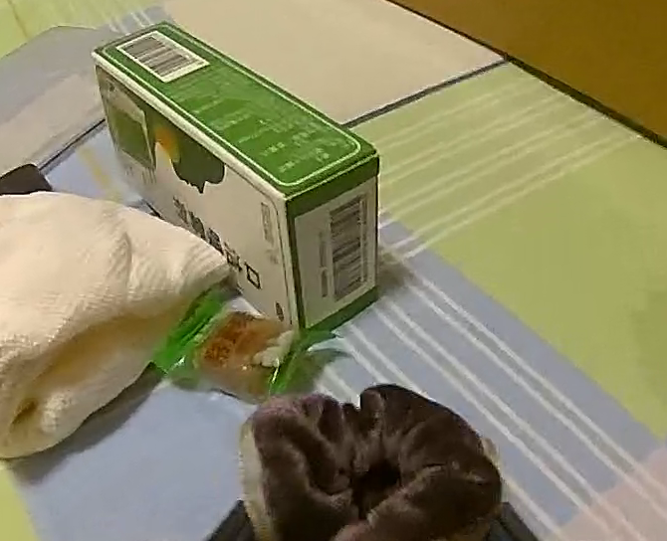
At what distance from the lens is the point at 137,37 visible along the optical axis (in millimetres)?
243

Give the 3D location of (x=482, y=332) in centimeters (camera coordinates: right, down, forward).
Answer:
(4.3, 1.8, 21.1)

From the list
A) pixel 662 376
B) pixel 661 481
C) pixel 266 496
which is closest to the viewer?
pixel 266 496

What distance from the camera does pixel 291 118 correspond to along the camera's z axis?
199mm

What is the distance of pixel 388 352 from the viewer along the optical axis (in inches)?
8.20

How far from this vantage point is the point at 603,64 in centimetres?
28.0

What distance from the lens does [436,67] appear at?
325 mm

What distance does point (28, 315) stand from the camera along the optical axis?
0.564ft

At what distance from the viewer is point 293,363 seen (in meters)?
0.199

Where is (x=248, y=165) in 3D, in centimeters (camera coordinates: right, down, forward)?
(-2.1, -2.6, 18.5)

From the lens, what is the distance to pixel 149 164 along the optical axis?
0.240m

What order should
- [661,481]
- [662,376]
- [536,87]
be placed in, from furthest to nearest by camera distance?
[536,87] > [662,376] > [661,481]

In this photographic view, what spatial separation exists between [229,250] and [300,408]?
0.079m

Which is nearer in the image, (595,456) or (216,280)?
(595,456)

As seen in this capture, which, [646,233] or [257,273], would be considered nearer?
[257,273]

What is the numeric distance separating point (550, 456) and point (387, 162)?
13.5 centimetres

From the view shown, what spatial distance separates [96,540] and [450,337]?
112 millimetres

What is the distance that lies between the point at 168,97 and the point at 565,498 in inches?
6.10

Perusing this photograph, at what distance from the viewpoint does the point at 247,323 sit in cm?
20.4

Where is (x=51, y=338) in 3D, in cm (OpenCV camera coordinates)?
(-6.9, 1.6, 17.2)

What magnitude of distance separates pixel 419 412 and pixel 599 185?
14.8 centimetres

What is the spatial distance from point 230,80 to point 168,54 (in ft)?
0.101

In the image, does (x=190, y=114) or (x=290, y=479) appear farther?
(x=190, y=114)
